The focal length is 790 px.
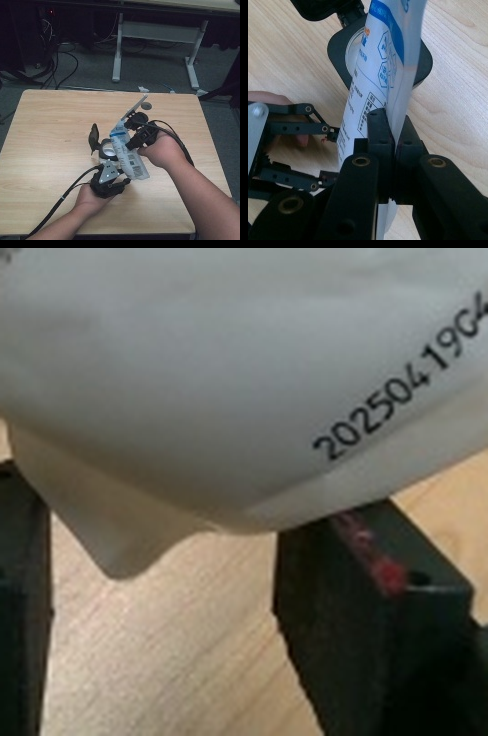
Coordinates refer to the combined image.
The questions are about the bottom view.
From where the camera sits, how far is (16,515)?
0.277 ft

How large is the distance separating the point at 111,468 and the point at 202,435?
0.41 inches

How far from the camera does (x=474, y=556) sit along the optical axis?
0.585 feet

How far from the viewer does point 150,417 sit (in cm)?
6.8

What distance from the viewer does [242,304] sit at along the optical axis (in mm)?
64

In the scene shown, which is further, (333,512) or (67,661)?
(67,661)

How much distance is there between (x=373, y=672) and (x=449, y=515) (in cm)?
11.2

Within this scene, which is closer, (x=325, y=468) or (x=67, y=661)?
(x=325, y=468)

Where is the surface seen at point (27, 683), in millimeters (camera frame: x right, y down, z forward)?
(-21, 18, 73)

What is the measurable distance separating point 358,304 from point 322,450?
14 mm

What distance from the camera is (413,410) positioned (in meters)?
0.07

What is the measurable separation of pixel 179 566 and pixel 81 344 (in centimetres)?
10.3

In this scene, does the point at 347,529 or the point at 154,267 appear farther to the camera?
the point at 347,529

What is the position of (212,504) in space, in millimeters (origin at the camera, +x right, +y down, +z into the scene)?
(-3, 1, 78)

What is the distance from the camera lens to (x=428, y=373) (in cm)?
7.1

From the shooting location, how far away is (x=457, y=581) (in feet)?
0.25

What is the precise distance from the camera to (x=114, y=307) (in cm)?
6.1
